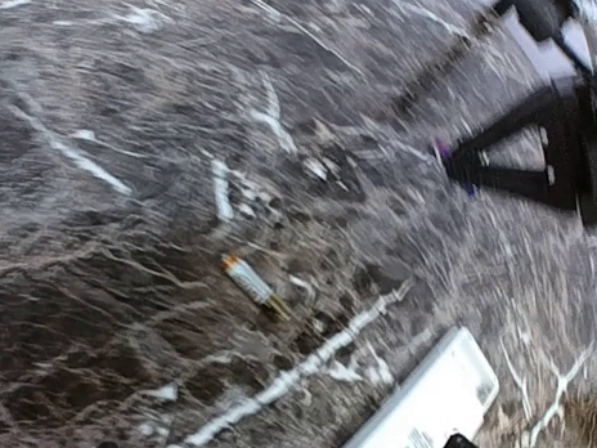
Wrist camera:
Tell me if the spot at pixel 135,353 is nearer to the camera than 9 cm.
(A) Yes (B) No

B

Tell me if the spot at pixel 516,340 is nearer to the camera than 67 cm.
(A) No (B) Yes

B

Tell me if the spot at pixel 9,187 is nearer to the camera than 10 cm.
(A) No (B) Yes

A

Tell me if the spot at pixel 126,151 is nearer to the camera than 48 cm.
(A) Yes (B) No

A

